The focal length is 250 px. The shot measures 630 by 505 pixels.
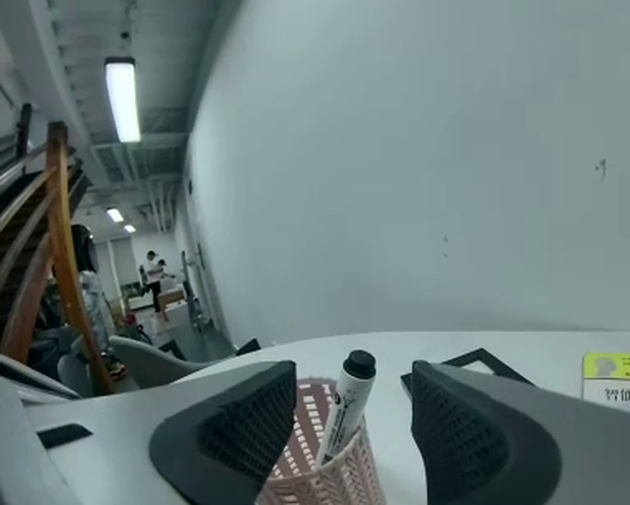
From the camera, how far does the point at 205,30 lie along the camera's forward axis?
59.52 inches

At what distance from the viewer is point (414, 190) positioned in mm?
421

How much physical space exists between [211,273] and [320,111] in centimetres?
251.4

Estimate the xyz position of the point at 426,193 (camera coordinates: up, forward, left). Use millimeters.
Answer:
(103, 404, -195)

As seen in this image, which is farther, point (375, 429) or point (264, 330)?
point (264, 330)

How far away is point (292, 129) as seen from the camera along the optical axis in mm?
733

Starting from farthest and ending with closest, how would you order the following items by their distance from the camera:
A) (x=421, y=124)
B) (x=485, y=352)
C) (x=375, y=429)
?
(x=421, y=124)
(x=485, y=352)
(x=375, y=429)

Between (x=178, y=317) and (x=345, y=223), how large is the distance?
5080 mm

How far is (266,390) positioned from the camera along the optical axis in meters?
0.082

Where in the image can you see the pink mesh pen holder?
[320,490]

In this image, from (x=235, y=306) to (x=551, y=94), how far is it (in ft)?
6.901

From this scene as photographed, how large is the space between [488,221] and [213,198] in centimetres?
193.6

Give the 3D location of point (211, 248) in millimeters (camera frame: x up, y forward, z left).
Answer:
(34, 2322, 983)

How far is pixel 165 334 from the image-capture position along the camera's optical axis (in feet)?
13.823

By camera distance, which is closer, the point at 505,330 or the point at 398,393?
the point at 398,393

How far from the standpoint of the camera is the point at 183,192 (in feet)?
12.373

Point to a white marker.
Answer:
[343, 405]

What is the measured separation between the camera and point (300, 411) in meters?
0.170

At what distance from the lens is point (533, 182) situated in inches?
10.01
